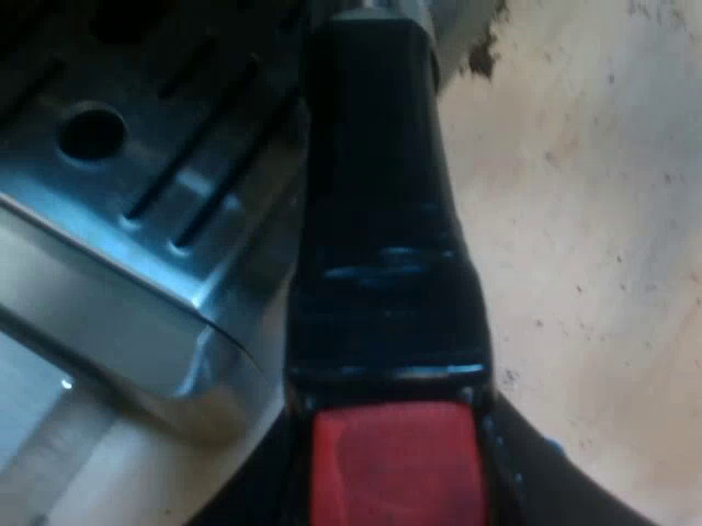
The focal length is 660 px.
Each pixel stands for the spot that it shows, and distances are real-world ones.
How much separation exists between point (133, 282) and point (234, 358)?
0.033 metres

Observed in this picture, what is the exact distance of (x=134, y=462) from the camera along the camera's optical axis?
0.210 m

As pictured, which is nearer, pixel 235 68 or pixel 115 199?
pixel 115 199

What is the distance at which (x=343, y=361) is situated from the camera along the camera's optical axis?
0.081m

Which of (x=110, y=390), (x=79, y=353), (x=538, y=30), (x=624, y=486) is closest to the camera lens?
(x=79, y=353)

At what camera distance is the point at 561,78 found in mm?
289

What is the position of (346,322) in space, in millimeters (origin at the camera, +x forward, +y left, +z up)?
(84, 2, -5)

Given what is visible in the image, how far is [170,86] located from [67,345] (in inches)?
3.20

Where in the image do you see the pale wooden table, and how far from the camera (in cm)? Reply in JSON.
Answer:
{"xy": [592, 274], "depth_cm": 25.6}

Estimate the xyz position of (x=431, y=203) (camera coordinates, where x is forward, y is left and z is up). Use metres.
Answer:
(0.095, -0.010, 0.011)

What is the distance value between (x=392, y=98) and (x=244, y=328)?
0.295 feet

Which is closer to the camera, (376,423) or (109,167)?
(376,423)

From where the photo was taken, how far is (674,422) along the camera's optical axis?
0.238m

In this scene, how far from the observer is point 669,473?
0.231 metres

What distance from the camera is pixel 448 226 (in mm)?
93

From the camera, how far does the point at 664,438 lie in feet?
0.772

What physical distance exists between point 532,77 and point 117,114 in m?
0.177

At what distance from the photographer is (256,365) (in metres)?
0.191
